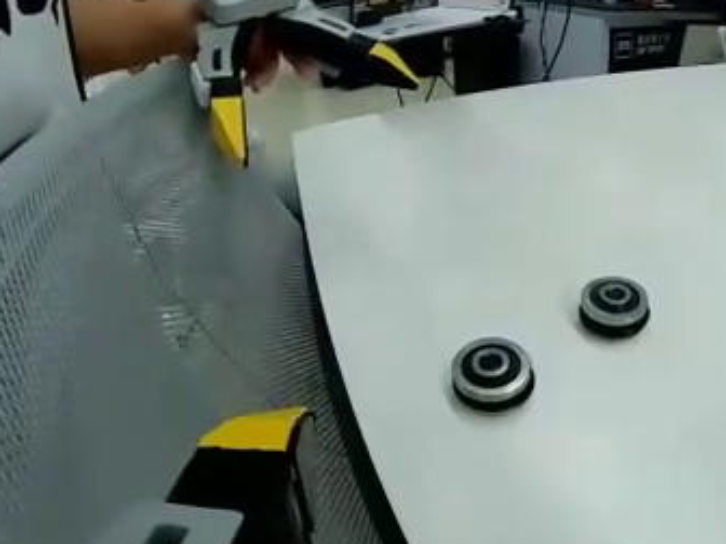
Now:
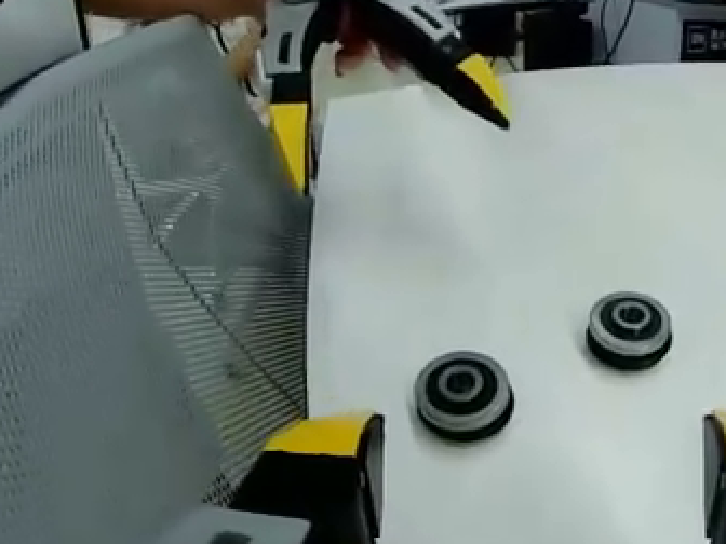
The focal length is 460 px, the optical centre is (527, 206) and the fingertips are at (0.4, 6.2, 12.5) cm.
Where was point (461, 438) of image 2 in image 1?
[493, 408]
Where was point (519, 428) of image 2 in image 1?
[539, 396]
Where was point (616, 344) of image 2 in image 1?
[606, 317]
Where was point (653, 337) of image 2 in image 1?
[634, 310]
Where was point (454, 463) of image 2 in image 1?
[488, 431]
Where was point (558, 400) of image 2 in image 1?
[563, 369]
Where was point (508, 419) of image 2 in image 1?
[532, 389]
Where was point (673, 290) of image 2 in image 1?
[642, 273]
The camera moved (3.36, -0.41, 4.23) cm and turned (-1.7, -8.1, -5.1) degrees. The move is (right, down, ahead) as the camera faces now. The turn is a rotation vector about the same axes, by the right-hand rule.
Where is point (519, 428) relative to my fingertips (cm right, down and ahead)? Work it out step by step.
Same point in image 1: (539, 396)
Lens distortion: significant, but it mostly cancels in the depth
Corrected for the turn = (539, 396) rotated by (1.7, 8.1, 5.1) degrees = (588, 385)
Parallax in x = 588 - 519 = 69 px
Pixels from centre = 588 - 527 = 61 px
Depth = (focal length * move right - pixels from centre * move ahead) / parallax = (460 * 3.36 - 61 * 4.23) / 69 = (1545.6 - 258.03) / 69 = 1287.57 / 69 = 18.7 cm
Right of the camera ~ -0.3 cm
Down from the camera ~ 9.9 cm
From the fingertips = (right, down, depth) - fingertips = (-0.3, 9.9, 18.7) - (0.4, 6.2, 12.5) = (-0.7, 3.7, 6.2) cm
Would the fingertips close on that exact spot? no
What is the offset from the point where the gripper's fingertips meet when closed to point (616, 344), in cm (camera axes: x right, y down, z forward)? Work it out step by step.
Same point in image 1: (606, 317)
Lens distortion: small
Corrected for the turn = (606, 317) rotated by (1.7, 8.1, 5.1) degrees = (664, 316)
Parallax in x = 664 - 616 = 48 px
Pixels from centre = 664 - 527 = 137 px
Depth = (focal length * move right - pixels from centre * move ahead) / parallax = (460 * 3.36 - 137 * 4.23) / 48 = (1545.6 - 579.51) / 48 = 966.09 / 48 = 20.1 cm
Right of the camera ~ 4.1 cm
Down from the camera ~ 6.4 cm
From the fingertips = (right, down, depth) - fingertips = (4.1, 6.4, 20.1) - (0.4, 6.2, 12.5) = (3.7, 0.2, 7.6) cm
Would the fingertips close on that exact spot? no
